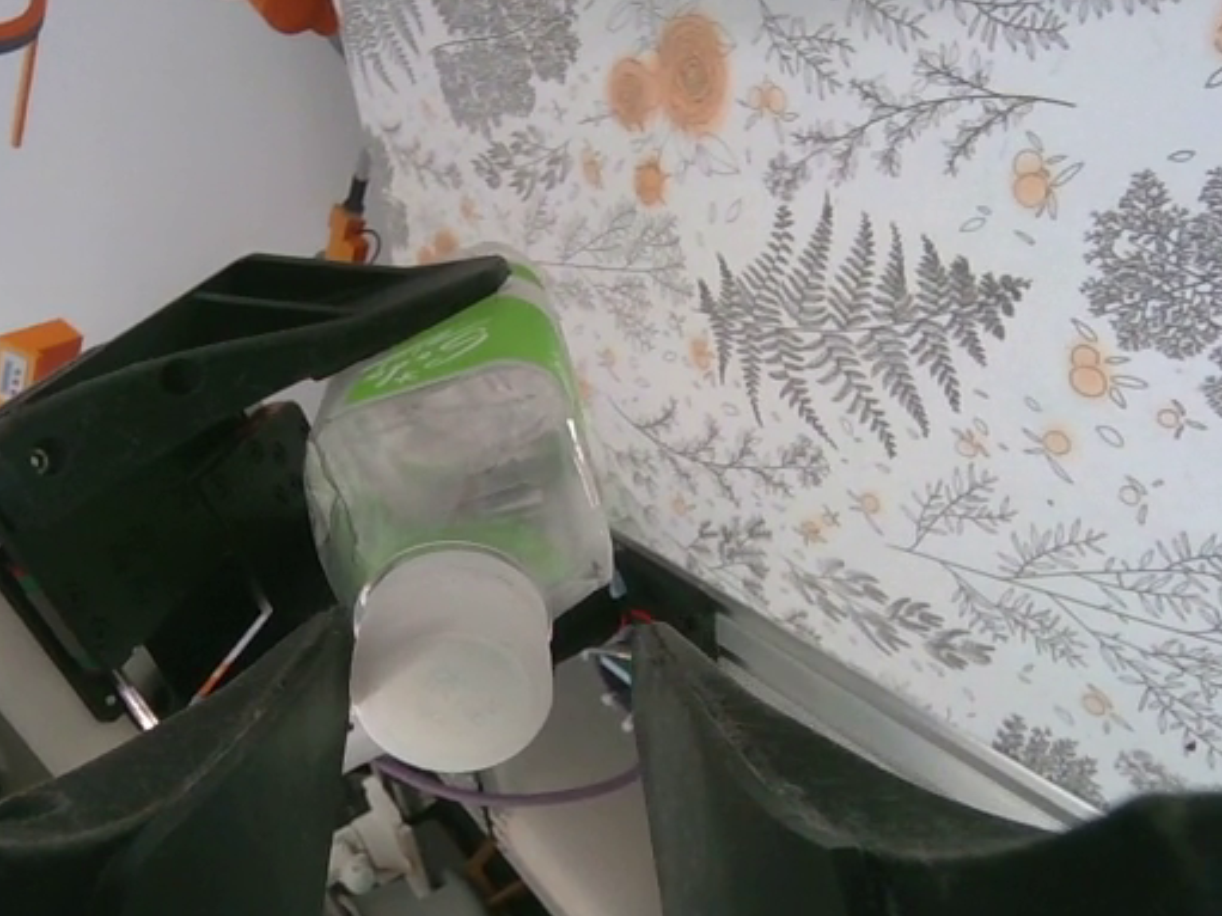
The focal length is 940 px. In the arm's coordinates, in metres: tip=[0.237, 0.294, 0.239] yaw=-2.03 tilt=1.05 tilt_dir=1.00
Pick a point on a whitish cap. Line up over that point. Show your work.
Whitish cap: at (450, 666)
Spot straight below the gripper: (491, 631)
Offset right in the image ≈ 0.005 m (measured in the arm's xy plane; from this camera angle, the point appears left of the landing spot)
Offset up in the image ≈ 0.003 m
Image right, in the arm's axes = (cos(yaw), sin(yaw)) = (cos(-2.03), sin(-2.03)) = (-0.443, -0.896)
Image up, in the arm's axes = (-sin(yaw), cos(yaw)) = (0.896, -0.443)
Move = offset right × image right + offset up × image up = 0.005 × (-0.443, -0.896) + 0.003 × (0.896, -0.443) = (0.000, -0.006) m
Goal = tip + move = (0.237, 0.294) + (0.000, -0.006) = (0.237, 0.288) m
Distance to move = √(0.000² + (-0.006)²) = 0.006 m
Lined up before the move (within 0.02 m)? 0.006 < 0.02, so yes
